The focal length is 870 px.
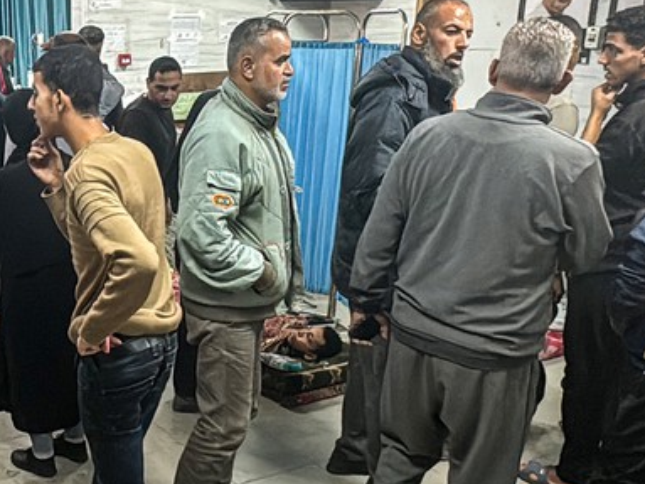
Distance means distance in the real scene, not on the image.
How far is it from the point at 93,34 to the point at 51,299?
9.46 feet

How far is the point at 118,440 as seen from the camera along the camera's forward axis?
2.16 meters

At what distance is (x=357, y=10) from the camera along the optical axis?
25.6ft

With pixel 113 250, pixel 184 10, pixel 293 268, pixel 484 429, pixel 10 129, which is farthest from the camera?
pixel 184 10

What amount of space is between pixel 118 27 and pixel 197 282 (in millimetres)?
4931

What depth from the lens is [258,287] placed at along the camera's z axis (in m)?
2.64

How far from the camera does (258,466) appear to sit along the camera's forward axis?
348 centimetres

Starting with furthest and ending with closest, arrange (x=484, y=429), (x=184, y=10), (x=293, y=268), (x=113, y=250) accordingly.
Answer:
(x=184, y=10)
(x=293, y=268)
(x=484, y=429)
(x=113, y=250)

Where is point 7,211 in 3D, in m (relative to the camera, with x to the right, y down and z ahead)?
(-1.07, -0.11, 2.86)

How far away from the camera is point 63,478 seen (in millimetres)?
3223

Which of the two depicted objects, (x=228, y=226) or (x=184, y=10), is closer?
(x=228, y=226)

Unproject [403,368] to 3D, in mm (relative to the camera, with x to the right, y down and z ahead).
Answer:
(216, 362, 2575)

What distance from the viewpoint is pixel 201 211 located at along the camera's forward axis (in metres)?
2.57

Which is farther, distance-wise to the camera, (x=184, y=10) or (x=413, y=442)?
(x=184, y=10)

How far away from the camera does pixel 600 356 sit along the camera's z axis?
3259 mm

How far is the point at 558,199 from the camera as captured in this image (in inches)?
94.3

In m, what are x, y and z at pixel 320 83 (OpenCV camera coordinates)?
(-0.04, -0.90, 5.23)

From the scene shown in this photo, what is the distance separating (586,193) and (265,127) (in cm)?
91

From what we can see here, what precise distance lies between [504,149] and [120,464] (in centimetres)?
127

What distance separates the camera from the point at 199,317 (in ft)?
8.73

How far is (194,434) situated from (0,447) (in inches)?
46.7

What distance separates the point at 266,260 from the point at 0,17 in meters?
10.1

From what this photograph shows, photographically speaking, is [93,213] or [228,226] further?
[228,226]
